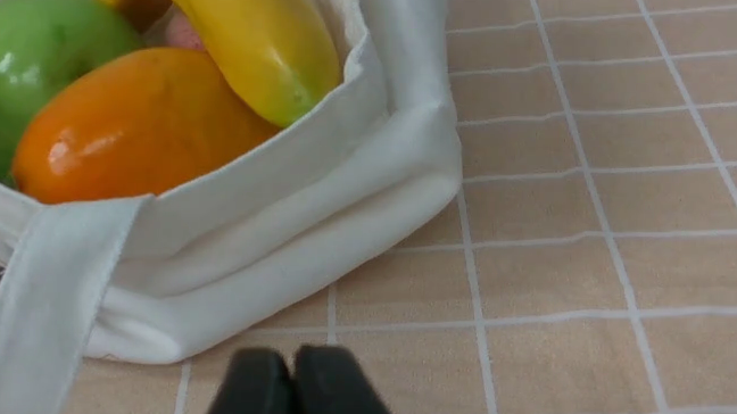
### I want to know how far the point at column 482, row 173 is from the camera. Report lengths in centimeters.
41.4

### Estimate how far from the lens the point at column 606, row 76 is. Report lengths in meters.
0.464

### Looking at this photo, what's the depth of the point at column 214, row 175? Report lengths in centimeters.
28.5

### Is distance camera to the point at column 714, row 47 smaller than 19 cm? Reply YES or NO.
NO

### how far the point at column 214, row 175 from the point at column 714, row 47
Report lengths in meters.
0.281

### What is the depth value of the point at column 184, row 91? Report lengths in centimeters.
32.7

